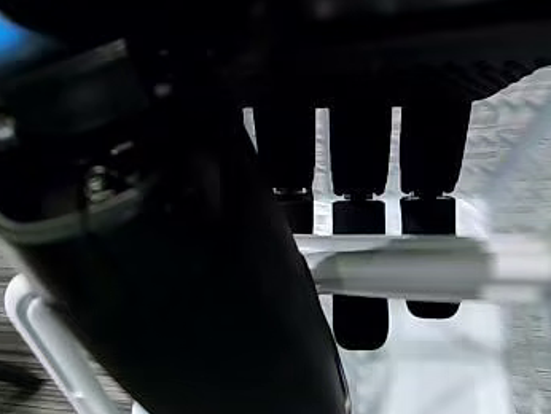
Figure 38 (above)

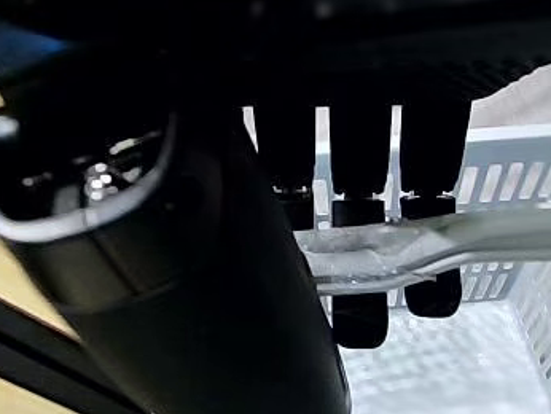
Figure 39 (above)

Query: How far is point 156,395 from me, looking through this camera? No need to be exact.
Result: 7 centimetres
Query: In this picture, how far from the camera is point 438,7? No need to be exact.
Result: 5 centimetres
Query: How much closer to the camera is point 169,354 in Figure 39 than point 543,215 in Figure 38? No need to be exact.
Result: 27 centimetres
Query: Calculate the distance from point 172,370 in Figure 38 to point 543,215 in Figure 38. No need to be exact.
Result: 34 centimetres
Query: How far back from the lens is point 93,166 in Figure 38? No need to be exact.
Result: 6 centimetres
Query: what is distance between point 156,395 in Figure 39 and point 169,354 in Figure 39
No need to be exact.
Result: 1 centimetre
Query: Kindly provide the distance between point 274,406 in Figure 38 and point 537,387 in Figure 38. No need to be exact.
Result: 36 centimetres
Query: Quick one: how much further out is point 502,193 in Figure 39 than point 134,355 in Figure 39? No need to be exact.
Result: 29 centimetres
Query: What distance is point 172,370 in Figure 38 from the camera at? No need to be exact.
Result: 6 centimetres
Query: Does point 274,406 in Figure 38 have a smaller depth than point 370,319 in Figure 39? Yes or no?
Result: Yes
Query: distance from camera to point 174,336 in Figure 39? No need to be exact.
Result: 6 centimetres
